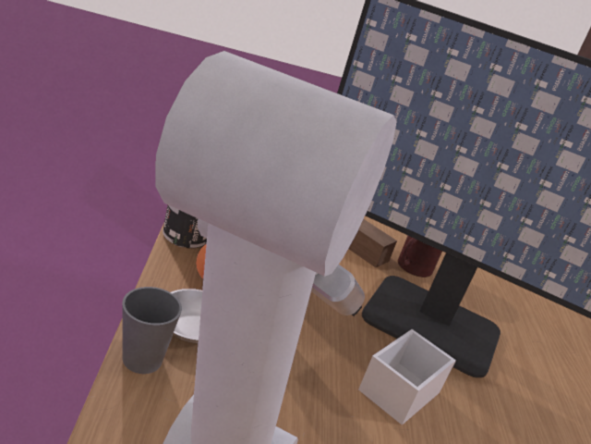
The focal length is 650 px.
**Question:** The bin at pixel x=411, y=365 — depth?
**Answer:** Estimated at 995mm.

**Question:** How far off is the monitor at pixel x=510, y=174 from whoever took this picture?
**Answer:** Depth: 972mm.

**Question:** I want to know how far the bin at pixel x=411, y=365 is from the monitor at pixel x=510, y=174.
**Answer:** It's about 322mm.

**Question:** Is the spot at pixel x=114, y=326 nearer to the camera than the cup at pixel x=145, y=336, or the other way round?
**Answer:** The cup at pixel x=145, y=336 is the nearer one.

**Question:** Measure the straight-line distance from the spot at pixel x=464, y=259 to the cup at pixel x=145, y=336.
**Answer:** Estimated: 524mm.

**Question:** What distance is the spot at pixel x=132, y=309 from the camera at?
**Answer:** Looks like 856mm.

